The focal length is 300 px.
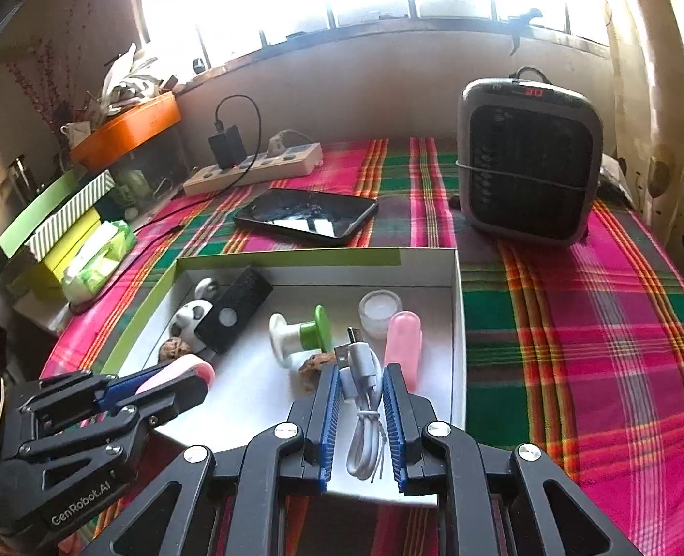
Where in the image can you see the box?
(458,341)

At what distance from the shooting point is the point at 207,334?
0.610 ft

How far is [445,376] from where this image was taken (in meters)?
0.15

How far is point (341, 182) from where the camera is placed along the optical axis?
1.201 feet

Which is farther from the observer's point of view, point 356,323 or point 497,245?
point 497,245

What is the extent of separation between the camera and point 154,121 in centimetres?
44.3

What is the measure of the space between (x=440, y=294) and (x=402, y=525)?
0.483 feet

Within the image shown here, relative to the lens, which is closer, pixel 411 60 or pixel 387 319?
pixel 387 319

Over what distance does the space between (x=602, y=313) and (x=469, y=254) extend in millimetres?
120

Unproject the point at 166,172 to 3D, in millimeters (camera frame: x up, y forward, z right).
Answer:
(235, 544, -387)

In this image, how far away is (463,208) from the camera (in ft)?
0.78

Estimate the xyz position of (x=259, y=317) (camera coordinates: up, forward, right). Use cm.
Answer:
(-2.9, 21.8, -6.3)

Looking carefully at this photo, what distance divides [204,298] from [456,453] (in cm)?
21.5

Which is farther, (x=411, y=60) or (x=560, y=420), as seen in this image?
(x=411, y=60)

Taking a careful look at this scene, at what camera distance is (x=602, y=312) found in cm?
15.4

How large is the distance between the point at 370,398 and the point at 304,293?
128mm

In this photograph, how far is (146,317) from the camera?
0.21 meters

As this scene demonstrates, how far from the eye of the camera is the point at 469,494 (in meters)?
0.05

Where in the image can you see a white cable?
[364,385]
